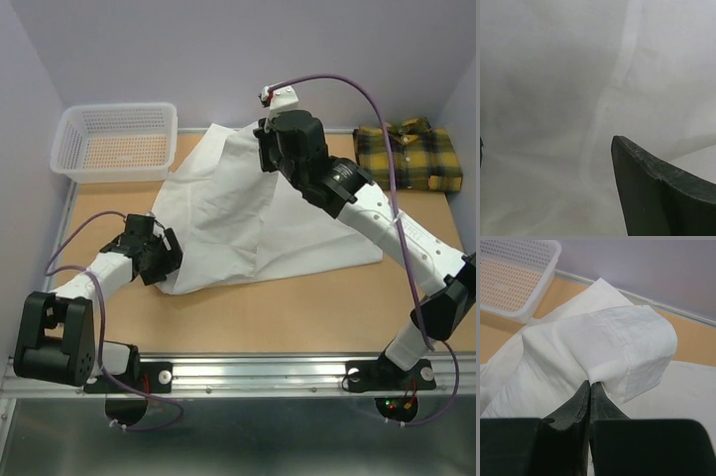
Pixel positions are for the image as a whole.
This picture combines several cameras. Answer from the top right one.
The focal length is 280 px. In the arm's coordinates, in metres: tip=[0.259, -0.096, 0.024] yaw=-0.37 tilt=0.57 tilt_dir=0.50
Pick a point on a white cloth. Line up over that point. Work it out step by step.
White cloth: pixel (540, 76)
Spot straight below the gripper: (539, 131)
Error right in the image ≈ 0.001 m
Error up in the image ≈ 0.034 m
Image right, in the arm's axes = (cos(yaw), sin(yaw)) = (cos(-0.37), sin(-0.37)) = (0.932, -0.362)
Image up, in the arm's axes = (-sin(yaw), cos(yaw)) = (0.362, 0.932)
Move = error right × image right + error up × image up = 0.001 × (0.932, -0.362) + 0.034 × (0.362, 0.932) = (0.013, 0.031) m
Target = tip + move = (0.259, -0.096) + (0.013, 0.031) = (0.272, -0.065) m
Length of the move = √(0.013² + 0.031²) = 0.034 m
Lined up before moving (within 0.02 m)? 0.034 ≥ 0.02, so no
